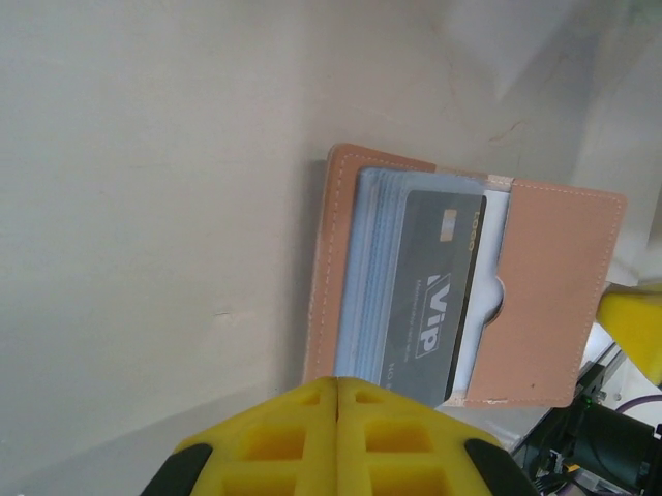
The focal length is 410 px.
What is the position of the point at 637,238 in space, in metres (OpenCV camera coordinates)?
(0.356, -0.011, 0.468)

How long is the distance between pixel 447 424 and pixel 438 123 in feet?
0.369

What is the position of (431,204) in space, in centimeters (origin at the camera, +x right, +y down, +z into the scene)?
(3.1, -1.3, 12.6)

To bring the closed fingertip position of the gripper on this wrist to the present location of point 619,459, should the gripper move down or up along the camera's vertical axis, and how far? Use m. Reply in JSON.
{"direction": "down", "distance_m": 0.148}

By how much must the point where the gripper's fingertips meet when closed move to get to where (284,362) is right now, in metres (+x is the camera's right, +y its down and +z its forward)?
(-0.015, -0.001, 0.028)

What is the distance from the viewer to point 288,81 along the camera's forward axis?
0.334ft

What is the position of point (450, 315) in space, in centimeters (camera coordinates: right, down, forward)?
(4.4, 2.5, 15.0)

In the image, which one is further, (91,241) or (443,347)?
(443,347)

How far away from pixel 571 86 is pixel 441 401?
19.5 cm

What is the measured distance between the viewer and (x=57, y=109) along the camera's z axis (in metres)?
0.071

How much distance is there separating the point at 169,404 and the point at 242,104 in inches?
2.90

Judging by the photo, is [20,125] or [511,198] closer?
[20,125]

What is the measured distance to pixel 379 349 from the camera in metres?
0.123

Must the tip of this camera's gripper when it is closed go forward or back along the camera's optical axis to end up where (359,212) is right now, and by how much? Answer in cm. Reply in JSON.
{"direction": "forward", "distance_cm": 2.4}

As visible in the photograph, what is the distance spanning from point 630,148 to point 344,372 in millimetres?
371

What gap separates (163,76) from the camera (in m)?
0.082

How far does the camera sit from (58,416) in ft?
0.265

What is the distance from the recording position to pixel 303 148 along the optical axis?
0.109 meters

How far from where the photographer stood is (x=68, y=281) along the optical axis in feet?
0.254

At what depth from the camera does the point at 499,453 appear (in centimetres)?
6.0

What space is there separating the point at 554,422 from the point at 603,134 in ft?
0.817

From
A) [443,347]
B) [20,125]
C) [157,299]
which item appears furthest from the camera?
[443,347]

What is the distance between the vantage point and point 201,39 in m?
0.085

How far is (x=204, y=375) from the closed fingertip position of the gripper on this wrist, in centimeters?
3.5

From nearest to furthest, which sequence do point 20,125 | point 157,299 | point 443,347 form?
point 20,125 → point 157,299 → point 443,347

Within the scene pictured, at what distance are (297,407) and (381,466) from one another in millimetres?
23

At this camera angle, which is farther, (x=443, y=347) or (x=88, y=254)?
(x=443, y=347)
